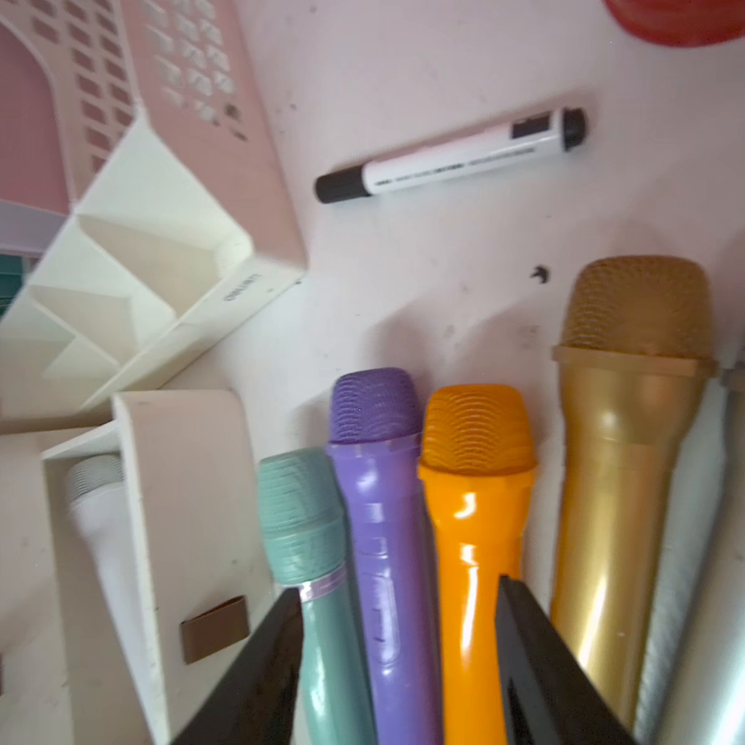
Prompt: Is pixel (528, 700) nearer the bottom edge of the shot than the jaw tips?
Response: Yes.

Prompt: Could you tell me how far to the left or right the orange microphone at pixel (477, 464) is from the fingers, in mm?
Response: Roughly 28mm right.

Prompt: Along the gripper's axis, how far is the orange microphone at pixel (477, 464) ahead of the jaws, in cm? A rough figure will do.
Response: Roughly 6cm ahead of the tips.

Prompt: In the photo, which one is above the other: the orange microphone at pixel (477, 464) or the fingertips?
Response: In the photo, the orange microphone at pixel (477, 464) is above the fingertips.

